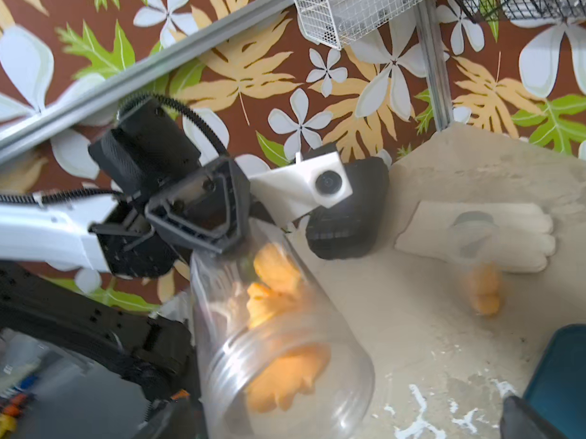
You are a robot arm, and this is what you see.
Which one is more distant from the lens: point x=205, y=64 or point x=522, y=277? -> Point x=205, y=64
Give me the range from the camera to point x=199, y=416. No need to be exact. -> 52 centimeters
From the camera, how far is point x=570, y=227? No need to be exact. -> 43 centimeters
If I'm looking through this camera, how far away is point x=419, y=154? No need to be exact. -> 76 centimeters
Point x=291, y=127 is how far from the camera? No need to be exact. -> 74 centimeters
